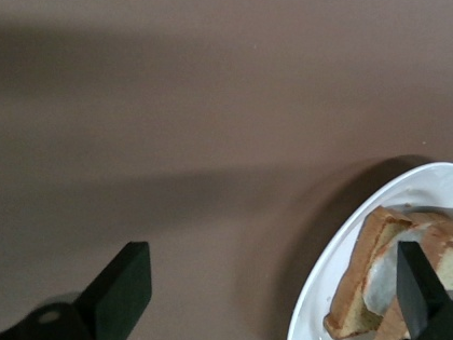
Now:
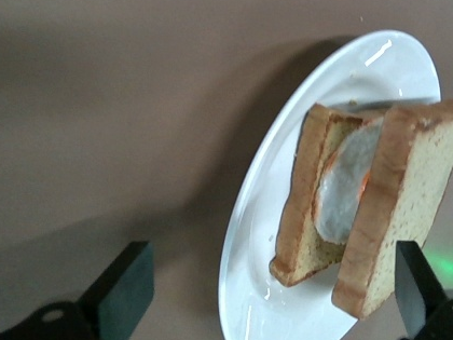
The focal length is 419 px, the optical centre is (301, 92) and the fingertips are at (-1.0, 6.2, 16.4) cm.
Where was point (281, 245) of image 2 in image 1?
[335, 306]
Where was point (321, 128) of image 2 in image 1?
[379, 226]
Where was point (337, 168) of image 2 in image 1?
[386, 257]
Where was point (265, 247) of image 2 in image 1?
[323, 305]
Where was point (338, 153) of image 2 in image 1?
[388, 246]
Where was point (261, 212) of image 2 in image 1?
[325, 278]
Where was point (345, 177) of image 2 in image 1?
[391, 265]
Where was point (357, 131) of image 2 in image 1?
[406, 231]
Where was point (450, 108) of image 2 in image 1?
out of view
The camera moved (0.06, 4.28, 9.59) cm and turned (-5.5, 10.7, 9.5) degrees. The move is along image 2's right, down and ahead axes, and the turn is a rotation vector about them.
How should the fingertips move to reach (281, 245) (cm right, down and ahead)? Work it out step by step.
Same point in image 1: (335, 306)
Lens distortion: small
Corrected for the turn = (335, 306) rotated by (5.5, -10.7, -9.5) degrees = (287, 255)
Shift in y = 255 - 245 = 10 px
Pixels from centre = 255 - 92 = 163 px
Depth = (focal length × move down - pixels from centre × move ahead) / shift = (419 × 4.28 - 163 × 9.59) / 10 = (1793.32 - 1563.17) / 10 = 230.15 / 10 = 23.0 cm
Right of the camera = (x - centre x) × depth / focal length = (281 - 301) × 23.0 / 419 = -1.1 cm
Down from the camera = (y - centre y) × depth / focal length = (245 - 92) × 23.0 / 419 = 8.4 cm
From the fingertips = (right, down, depth) - fingertips = (-1.1, 8.4, 23.0) - (-1.0, 6.2, 16.4) = (-0.1, 2.2, 6.6) cm
Between the fingers? no
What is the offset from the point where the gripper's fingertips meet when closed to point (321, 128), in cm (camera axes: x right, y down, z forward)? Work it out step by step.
Same point in image 1: (379, 226)
Lens distortion: small
Corrected for the turn = (379, 226) rotated by (5.5, -10.7, -9.5) degrees = (316, 173)
Shift in y = 173 - 128 = 45 px
Pixels from centre = 173 - 92 = 81 px
Depth = (focal length × move down - pixels from centre × move ahead) / shift = (419 × 4.28 - 81 × 9.59) / 45 = (1793.32 - 776.79) / 45 = 1016.53 / 45 = 22.6 cm
Right of the camera = (x - centre x) × depth / focal length = (321 - 301) × 22.6 / 419 = 1.1 cm
Down from the camera = (y - centre y) × depth / focal length = (128 - 92) × 22.6 / 419 = 1.9 cm
From the fingertips = (right, down, depth) - fingertips = (1.1, 1.9, 22.6) - (-1.0, 6.2, 16.4) = (2.1, -4.3, 6.2) cm
Between the fingers? no
